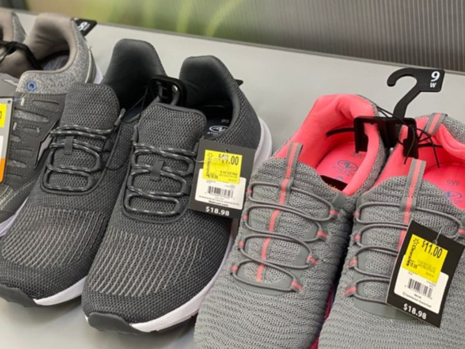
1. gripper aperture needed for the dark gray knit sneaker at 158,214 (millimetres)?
103 mm
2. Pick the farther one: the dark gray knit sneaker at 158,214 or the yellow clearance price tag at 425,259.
the dark gray knit sneaker
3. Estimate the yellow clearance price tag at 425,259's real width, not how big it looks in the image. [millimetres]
32 mm
